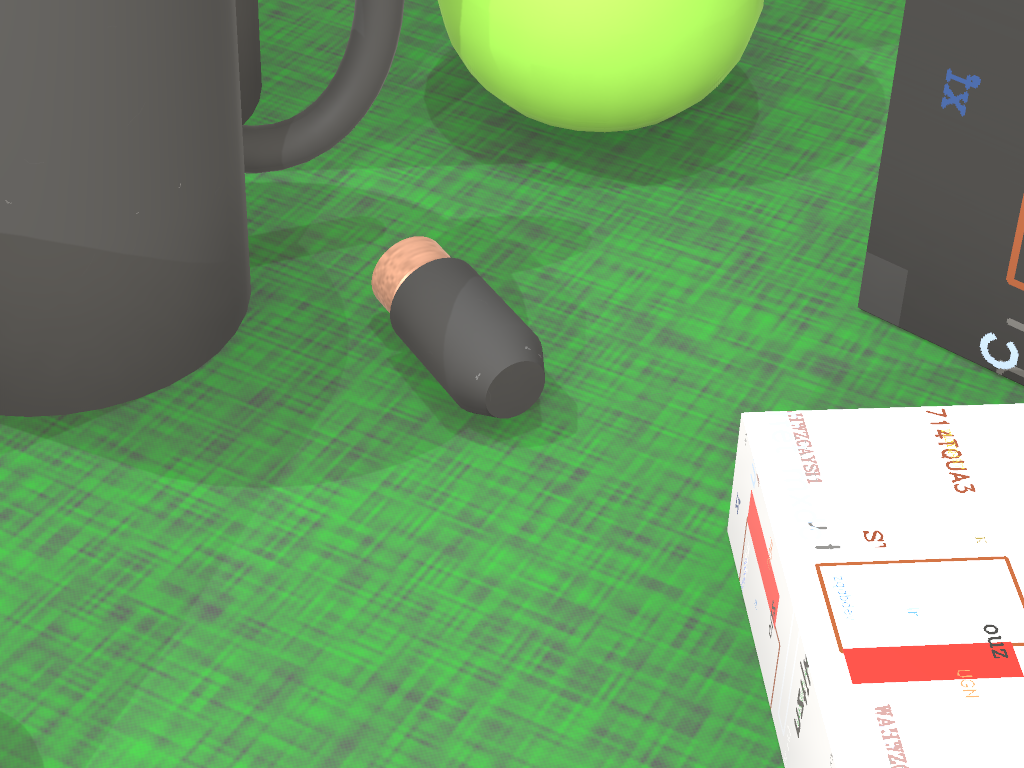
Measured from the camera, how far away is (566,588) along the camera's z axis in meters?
0.39

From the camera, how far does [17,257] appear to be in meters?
0.40

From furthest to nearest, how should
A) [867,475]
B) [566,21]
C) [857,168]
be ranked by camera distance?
1. [857,168]
2. [566,21]
3. [867,475]

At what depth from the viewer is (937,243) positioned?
0.44m

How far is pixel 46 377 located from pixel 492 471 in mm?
87

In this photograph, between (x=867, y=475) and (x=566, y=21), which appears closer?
(x=867, y=475)

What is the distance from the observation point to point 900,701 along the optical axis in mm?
334

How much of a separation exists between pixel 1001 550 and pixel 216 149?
0.542 feet

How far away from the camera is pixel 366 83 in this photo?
45.3cm

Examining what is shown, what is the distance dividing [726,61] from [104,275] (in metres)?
0.16

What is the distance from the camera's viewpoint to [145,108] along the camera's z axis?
39.7 cm

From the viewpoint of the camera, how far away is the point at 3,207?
0.40 meters

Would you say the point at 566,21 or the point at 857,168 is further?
the point at 857,168

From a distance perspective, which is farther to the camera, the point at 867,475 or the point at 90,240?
the point at 90,240

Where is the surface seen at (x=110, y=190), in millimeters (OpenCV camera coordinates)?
(-73, -35, 402)

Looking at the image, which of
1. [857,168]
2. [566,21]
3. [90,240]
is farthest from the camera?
[857,168]

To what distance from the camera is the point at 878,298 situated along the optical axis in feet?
1.50

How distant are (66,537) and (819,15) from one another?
0.850ft

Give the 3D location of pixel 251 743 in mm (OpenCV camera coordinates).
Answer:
(-43, 59, 363)

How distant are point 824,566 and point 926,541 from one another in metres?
0.02

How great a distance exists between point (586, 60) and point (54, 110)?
0.13 meters

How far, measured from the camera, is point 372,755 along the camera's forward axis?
36.2cm

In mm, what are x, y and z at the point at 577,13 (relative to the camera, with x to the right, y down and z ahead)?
(14, -79, 471)
